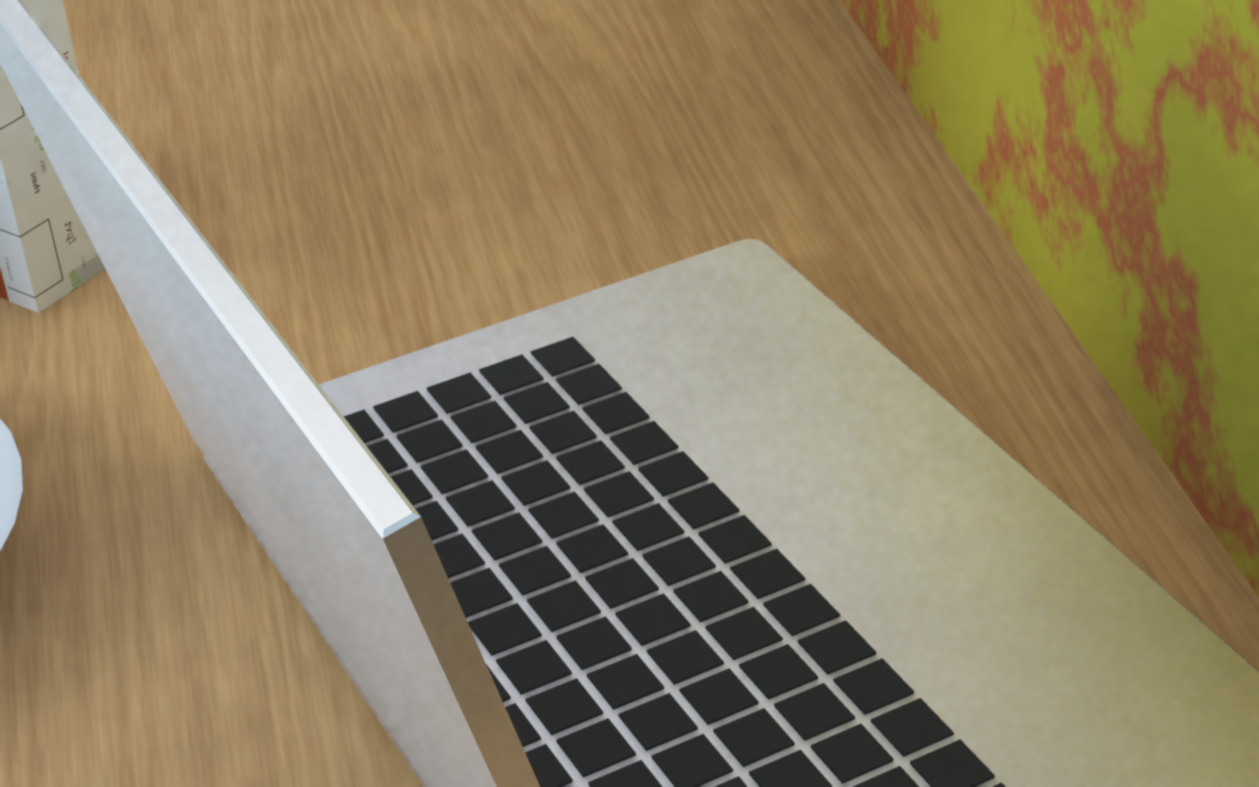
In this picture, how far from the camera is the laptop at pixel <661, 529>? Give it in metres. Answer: 0.731
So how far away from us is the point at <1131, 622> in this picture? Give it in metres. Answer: 0.686
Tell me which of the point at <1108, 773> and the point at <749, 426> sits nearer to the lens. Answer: point at <1108, 773>
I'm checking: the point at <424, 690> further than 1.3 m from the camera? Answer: No.
